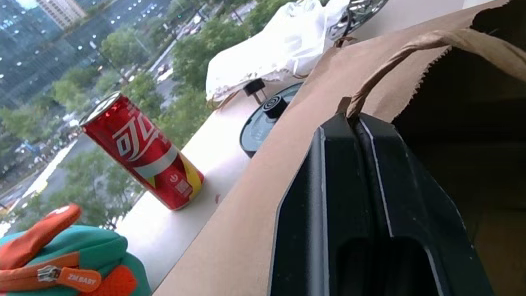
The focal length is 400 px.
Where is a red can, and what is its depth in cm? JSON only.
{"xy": [116, 125], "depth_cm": 42.3}
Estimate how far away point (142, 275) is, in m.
0.314
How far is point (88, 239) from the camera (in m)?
0.297
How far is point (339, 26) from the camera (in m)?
0.566
